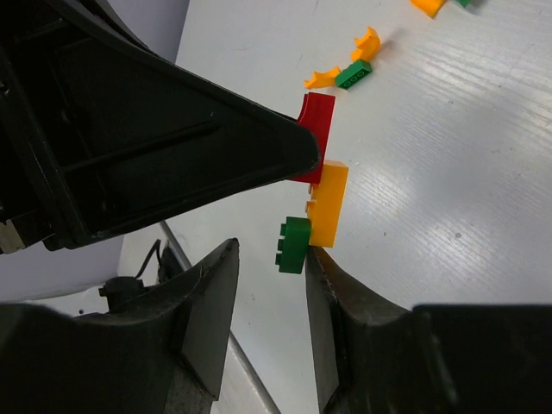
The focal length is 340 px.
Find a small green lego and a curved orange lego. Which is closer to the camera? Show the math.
Small green lego: at (296, 230), depth ≈ 13.0 cm
Curved orange lego: at (321, 79), depth ≈ 32.3 cm
Comparison: 13.0 < 32.3
Answer: small green lego
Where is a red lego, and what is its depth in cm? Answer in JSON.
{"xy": [316, 111], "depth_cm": 11.7}
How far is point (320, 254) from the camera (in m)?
0.122
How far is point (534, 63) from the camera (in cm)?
21.9
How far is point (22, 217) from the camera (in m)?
0.094
